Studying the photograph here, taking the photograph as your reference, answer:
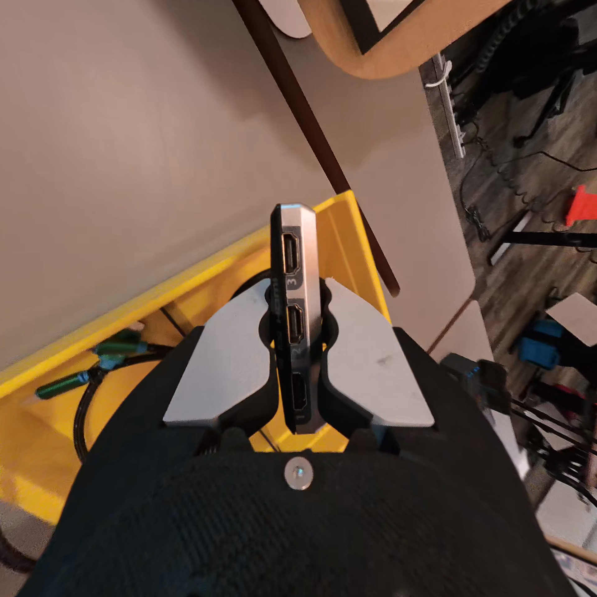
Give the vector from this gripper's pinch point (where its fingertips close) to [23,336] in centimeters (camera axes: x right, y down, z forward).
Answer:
(-20.4, 3.6, 4.1)

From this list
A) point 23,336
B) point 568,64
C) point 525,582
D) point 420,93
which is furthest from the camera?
point 568,64

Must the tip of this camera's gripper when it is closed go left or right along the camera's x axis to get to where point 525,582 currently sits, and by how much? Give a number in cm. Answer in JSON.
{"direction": "right", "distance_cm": 3.4}

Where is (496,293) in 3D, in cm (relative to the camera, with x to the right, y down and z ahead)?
(164.3, -4.0, 207.9)

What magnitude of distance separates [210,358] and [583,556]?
930 mm

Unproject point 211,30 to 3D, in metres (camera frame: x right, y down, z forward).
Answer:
(-0.068, -0.209, 0.195)

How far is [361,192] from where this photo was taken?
0.990 ft

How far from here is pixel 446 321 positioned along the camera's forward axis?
1.533 feet

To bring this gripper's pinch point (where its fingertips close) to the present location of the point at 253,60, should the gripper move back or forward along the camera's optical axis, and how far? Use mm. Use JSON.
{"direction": "forward", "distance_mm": 69}

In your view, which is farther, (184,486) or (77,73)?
(77,73)

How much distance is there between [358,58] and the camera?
0.505 ft

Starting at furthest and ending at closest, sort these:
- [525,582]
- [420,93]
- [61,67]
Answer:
[420,93] → [61,67] → [525,582]

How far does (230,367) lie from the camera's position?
7.7 cm

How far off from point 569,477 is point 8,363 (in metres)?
5.115

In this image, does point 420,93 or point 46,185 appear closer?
point 46,185

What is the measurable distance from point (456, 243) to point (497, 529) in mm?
464

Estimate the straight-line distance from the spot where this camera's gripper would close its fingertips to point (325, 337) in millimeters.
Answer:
45

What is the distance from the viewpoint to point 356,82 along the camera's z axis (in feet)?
0.865

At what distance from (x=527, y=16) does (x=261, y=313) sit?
191.2 centimetres

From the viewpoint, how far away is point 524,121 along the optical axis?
5.449ft

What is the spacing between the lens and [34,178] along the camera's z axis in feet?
0.553

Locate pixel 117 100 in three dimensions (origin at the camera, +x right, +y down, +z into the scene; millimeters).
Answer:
(-129, -141, 179)

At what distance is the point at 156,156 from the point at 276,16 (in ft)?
0.513

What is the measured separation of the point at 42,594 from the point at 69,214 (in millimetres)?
218

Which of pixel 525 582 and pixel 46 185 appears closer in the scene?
pixel 525 582

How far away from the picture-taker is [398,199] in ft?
1.094

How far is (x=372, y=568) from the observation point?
0.128ft
